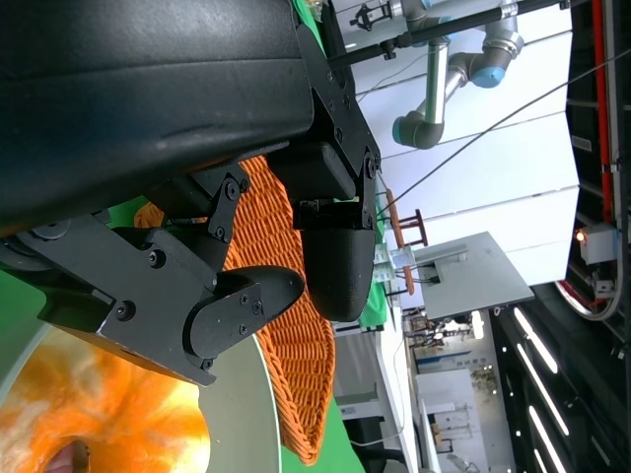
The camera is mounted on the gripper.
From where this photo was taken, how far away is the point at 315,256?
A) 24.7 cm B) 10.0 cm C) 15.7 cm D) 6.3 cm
C
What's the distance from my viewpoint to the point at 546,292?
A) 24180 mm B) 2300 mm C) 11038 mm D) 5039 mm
D
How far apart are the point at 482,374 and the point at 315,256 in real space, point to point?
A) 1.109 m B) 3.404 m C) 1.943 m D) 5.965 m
D
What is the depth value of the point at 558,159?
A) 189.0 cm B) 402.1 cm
A
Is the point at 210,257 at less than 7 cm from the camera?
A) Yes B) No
B
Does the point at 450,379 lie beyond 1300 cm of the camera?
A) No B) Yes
A
